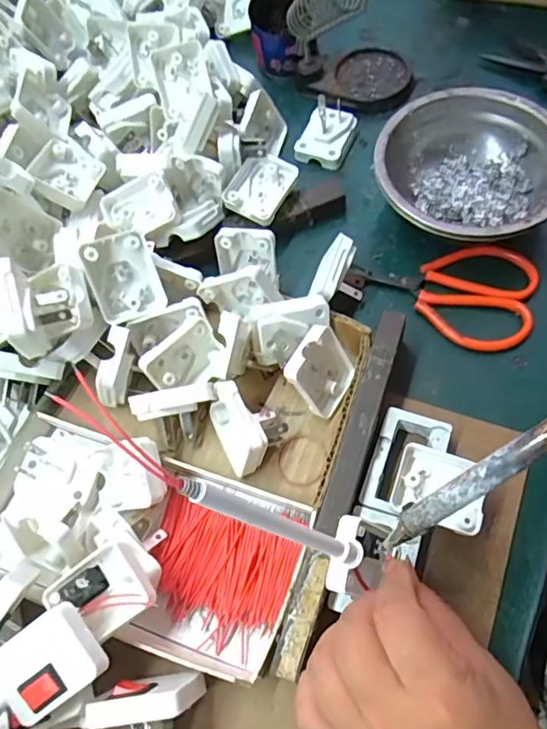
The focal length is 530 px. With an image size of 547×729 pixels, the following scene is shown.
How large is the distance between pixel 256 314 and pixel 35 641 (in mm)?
198

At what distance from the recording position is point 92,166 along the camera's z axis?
0.41m

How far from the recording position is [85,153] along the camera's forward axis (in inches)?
16.16

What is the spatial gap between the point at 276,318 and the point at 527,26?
13.84 inches

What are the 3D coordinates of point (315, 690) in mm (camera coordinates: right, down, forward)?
(19, 142, 219)

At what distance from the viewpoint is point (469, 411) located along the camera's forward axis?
31.9cm

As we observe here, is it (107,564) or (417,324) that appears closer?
(107,564)

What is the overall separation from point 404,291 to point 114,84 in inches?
10.68

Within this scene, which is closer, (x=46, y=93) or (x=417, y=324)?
(x=417, y=324)

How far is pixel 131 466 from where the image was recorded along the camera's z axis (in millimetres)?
311

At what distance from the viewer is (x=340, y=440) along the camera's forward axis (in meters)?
0.29

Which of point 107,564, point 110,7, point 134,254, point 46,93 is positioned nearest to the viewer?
point 107,564

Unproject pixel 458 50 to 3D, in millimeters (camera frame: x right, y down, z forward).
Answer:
(156, -258, 452)

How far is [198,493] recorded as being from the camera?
179 mm

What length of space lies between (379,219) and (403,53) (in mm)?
164

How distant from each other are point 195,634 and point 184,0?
0.50 m

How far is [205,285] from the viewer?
0.34 meters

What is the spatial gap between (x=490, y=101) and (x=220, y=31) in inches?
10.22

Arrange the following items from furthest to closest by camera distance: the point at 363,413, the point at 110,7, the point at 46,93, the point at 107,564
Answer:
the point at 110,7 → the point at 46,93 → the point at 363,413 → the point at 107,564

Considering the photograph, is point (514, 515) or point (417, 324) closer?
point (514, 515)

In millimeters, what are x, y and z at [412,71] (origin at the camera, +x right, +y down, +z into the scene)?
(116, -239, 450)

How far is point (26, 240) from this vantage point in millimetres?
351

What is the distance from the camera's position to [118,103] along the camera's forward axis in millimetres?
431
